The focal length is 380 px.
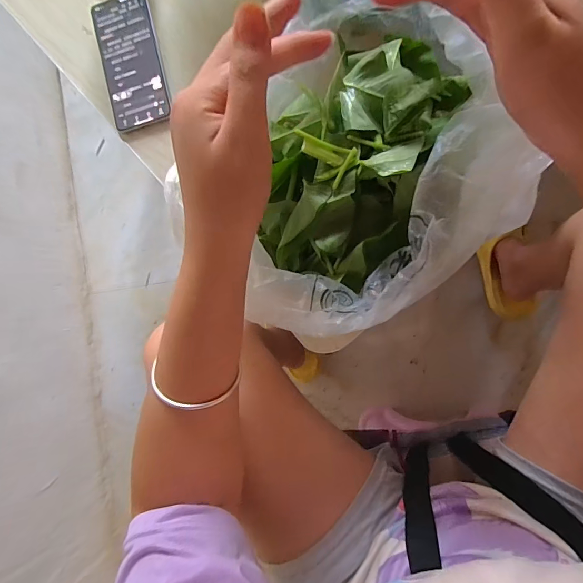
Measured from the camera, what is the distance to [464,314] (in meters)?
0.79

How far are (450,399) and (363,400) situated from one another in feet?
0.59

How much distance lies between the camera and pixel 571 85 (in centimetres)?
16.9

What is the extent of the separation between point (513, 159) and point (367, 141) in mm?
111

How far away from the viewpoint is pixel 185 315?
239mm

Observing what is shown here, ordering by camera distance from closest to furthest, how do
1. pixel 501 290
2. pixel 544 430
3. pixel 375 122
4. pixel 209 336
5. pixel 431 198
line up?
pixel 209 336, pixel 431 198, pixel 375 122, pixel 544 430, pixel 501 290

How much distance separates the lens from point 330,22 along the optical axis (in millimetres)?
334

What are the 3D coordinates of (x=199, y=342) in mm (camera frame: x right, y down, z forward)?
(-58, 32, 248)

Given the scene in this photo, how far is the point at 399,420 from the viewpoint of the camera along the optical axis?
2.611 feet

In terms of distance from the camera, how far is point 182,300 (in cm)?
23.7

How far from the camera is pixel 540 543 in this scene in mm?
345

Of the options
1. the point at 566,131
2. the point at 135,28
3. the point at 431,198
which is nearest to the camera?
the point at 566,131

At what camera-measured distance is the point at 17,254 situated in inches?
32.55

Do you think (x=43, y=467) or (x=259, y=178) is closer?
(x=259, y=178)

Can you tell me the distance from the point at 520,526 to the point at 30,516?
32.54 inches

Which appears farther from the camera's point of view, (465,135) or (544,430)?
(544,430)

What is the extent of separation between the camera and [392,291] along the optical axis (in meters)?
0.29

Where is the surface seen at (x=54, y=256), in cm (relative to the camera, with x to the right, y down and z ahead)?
(-53.9, -8.0, 88.8)

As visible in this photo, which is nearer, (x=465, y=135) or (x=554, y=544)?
(x=465, y=135)

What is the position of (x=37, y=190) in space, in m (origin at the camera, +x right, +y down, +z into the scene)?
(-0.575, -0.230, 0.881)

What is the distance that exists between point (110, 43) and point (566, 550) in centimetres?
71.5

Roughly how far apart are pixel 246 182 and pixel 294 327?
151mm

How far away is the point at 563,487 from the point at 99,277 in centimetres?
96.1
